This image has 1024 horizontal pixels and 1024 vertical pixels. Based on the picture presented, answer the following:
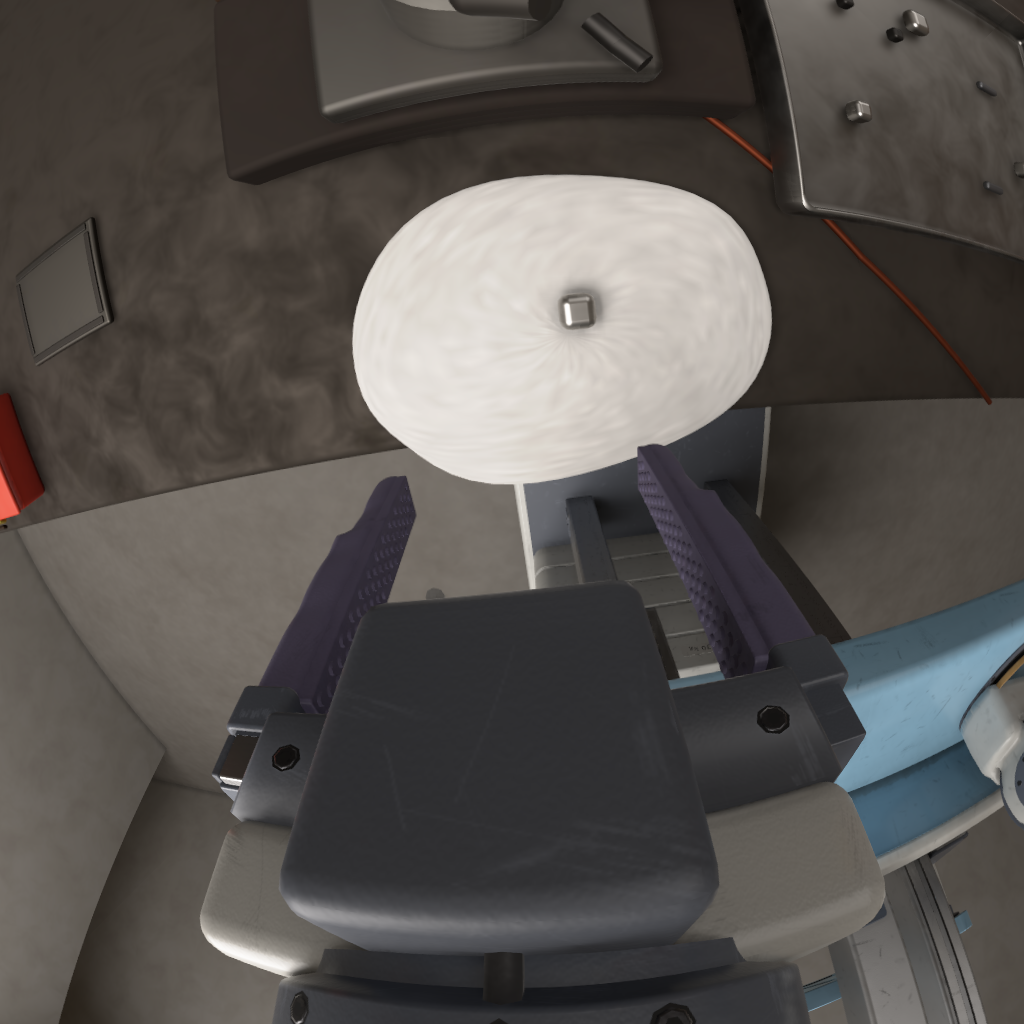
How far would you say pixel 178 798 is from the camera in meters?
2.124

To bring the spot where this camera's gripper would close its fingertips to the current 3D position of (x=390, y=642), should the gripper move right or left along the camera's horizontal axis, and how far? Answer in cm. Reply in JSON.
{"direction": "left", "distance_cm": 1.6}

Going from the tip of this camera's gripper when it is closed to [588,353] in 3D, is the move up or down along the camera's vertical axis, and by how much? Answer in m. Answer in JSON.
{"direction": "up", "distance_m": 0.113}

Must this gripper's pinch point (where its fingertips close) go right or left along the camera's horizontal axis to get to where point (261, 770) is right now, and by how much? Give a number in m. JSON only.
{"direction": "left", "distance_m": 0.040}

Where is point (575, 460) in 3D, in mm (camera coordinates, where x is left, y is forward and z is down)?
(-54, 405, -44)

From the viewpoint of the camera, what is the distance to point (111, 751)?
5.200 feet

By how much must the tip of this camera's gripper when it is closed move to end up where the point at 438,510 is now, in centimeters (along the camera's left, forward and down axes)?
(19.6, 107.8, 0.7)

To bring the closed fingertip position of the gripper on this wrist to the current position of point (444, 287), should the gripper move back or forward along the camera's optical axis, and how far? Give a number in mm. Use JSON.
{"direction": "forward", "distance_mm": 170}

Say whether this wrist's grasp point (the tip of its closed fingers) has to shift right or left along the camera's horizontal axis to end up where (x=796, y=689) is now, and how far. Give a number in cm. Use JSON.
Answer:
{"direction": "right", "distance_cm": 3.5}

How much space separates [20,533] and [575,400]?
2378mm

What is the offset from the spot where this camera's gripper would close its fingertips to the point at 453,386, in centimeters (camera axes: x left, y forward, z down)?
(5.1, 20.3, -8.9)

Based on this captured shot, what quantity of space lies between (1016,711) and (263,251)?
0.733 metres

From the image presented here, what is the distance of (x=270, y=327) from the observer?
360 mm

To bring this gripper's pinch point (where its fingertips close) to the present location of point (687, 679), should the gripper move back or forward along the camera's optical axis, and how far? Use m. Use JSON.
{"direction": "forward", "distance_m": 0.095}

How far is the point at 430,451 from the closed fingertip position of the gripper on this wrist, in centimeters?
24.9

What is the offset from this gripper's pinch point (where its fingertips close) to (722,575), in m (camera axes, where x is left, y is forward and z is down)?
(-0.041, -0.073, 0.025)

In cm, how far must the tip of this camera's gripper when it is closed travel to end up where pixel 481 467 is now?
24.4

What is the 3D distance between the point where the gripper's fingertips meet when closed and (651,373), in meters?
0.246

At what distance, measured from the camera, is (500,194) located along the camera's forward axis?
12.19 inches

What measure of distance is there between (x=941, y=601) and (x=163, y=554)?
3.059 metres
